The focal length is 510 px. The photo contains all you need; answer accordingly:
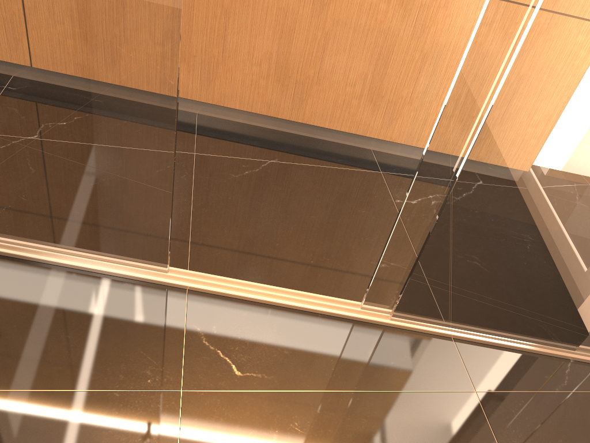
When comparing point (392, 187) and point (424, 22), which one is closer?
point (424, 22)

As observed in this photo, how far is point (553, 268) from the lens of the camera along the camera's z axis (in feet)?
5.64

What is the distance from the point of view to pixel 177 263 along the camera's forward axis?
6.46 feet

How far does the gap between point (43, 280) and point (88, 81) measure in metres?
0.75

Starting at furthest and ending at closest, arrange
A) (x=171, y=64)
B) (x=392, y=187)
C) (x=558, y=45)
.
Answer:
1. (x=392, y=187)
2. (x=171, y=64)
3. (x=558, y=45)

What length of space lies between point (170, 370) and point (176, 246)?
57 centimetres

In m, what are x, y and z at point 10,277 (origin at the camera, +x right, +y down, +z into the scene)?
(-0.98, 0.19, 1.76)

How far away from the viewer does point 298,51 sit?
2577 mm

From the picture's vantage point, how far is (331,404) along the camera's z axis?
5.35 feet

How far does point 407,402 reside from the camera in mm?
1691

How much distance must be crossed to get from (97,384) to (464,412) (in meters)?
1.18

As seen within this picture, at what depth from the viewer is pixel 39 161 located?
1.62 metres

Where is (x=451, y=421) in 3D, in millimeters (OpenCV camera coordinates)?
(510, 651, 1667)

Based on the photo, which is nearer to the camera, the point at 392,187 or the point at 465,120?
the point at 465,120

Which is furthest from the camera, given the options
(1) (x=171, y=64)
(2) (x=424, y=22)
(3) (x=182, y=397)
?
(2) (x=424, y=22)

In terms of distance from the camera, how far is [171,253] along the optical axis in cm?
200

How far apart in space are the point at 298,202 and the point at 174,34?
47.2 inches

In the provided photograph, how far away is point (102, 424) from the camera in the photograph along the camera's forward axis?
4.72 feet

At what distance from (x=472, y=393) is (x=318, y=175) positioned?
1.30 meters

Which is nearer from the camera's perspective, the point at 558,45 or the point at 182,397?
the point at 558,45

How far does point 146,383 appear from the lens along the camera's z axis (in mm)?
1560

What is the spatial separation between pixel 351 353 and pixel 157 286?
0.74 meters

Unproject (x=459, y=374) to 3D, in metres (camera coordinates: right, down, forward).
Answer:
(0.59, 0.54, 1.82)
